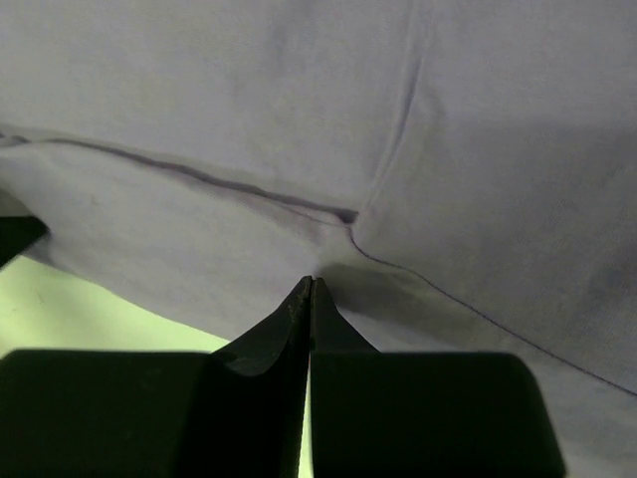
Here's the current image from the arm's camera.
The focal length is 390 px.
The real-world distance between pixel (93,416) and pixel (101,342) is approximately 31 cm.
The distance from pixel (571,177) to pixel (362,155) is 6 cm.
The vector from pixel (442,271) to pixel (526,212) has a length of 3 cm.
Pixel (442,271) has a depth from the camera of 12 cm.
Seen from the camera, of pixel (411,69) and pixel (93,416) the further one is pixel (411,69).
